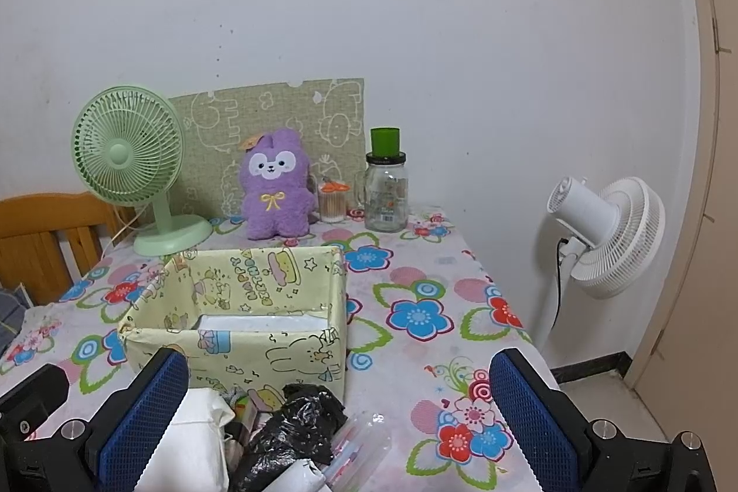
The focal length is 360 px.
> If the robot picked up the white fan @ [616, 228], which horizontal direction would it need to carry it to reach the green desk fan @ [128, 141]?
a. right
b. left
b.
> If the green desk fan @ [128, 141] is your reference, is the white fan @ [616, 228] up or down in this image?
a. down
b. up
a.
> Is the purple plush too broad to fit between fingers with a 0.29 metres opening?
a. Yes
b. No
b.
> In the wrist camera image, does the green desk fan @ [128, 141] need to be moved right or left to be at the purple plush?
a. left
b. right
b.
